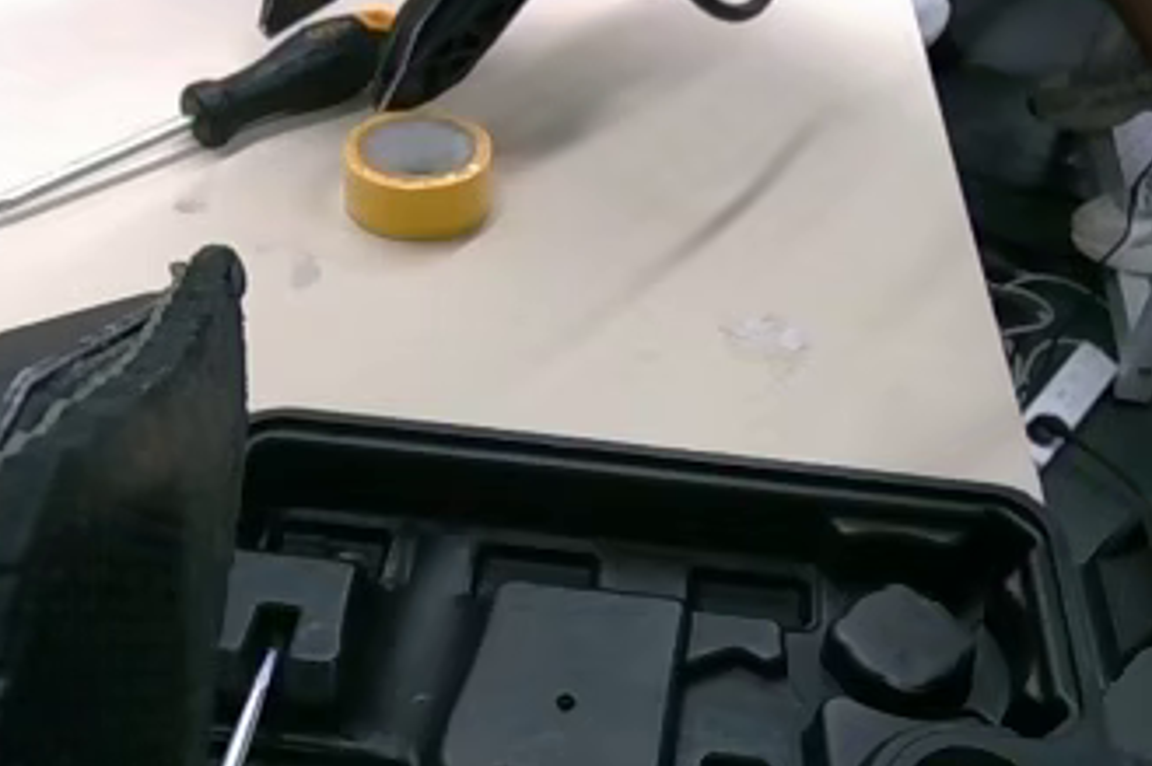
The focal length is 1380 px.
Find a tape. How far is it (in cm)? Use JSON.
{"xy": [421, 169], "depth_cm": 40.7}
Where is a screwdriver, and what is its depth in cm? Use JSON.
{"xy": [320, 68], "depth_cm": 44.7}
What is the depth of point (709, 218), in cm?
42.8
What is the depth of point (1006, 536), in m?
0.29
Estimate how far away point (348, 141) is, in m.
0.41
